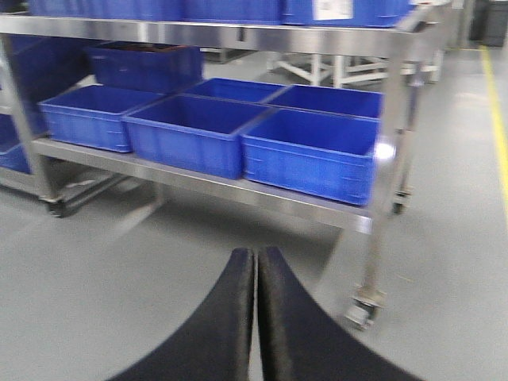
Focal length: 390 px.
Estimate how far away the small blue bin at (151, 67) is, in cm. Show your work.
Actual size ≈ 50.3 cm
Edges: (92, 64), (202, 71)
Size in the image = √((202 − 92)² + (71 − 64)²) = 110 px
Distance = focal length × actual size ÷ size in the image = 390 × 50.3 ÷ 110 = 178.3 cm
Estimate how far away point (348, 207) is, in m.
1.14
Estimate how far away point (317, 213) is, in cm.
115.2
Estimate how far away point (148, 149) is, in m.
1.45
